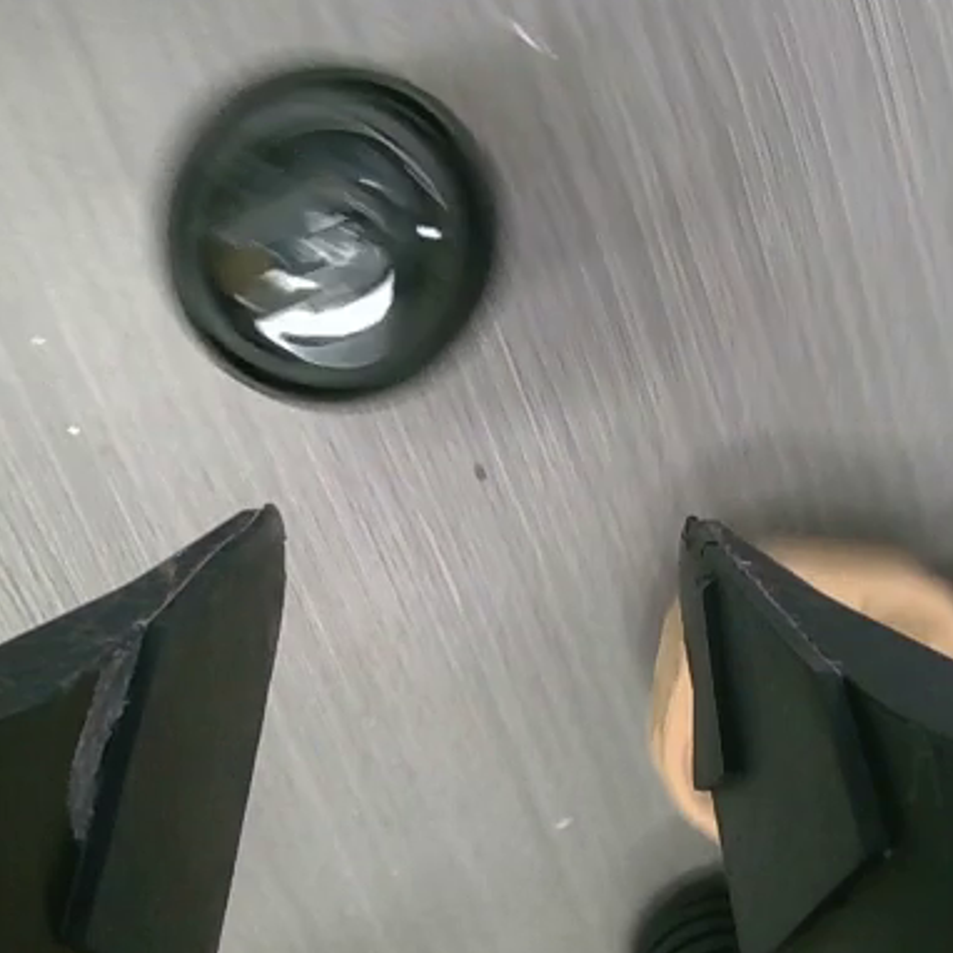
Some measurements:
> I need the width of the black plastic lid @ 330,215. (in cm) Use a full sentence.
The real width of the black plastic lid @ 330,215 is roughly 8.1 centimeters.
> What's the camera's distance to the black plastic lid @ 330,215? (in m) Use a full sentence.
The camera is separated from the black plastic lid @ 330,215 by 0.240 meters.
